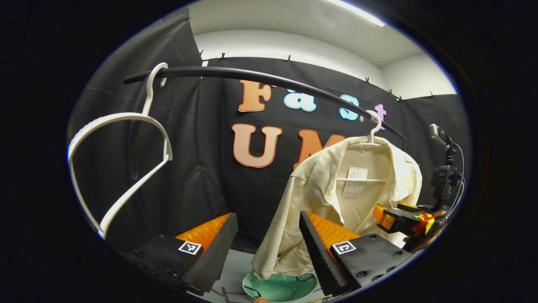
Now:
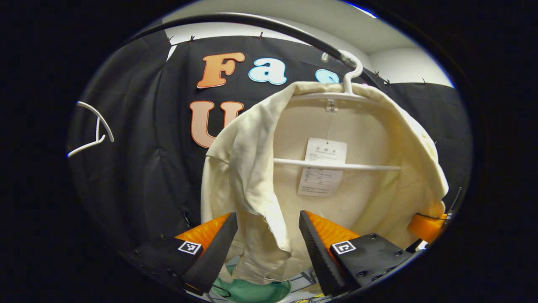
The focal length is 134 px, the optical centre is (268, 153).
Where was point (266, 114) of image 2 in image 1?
[335, 156]
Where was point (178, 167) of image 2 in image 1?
[217, 180]
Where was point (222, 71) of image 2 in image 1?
[261, 96]
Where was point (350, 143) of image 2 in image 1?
[369, 169]
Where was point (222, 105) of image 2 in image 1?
[263, 129]
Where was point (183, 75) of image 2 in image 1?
[221, 96]
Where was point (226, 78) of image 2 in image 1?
[264, 103]
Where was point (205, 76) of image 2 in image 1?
[245, 100]
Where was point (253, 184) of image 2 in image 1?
[329, 190]
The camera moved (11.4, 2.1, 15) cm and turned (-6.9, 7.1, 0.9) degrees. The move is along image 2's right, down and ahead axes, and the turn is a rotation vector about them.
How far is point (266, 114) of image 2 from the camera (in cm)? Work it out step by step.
Match in image 1: (335, 156)
Lens distortion: too large to triangulate
Estimated depth ≈ 14.3 cm
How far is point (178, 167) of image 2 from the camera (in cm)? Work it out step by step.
Match in image 1: (217, 180)
Lens distortion: too large to triangulate
Estimated depth ≈ 75.4 cm
